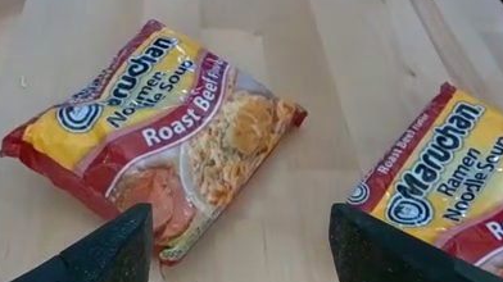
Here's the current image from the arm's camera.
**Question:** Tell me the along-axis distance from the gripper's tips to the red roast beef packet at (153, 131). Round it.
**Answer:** Roughly 0.11 meters.

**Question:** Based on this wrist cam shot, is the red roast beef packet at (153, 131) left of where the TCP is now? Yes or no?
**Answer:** Yes.

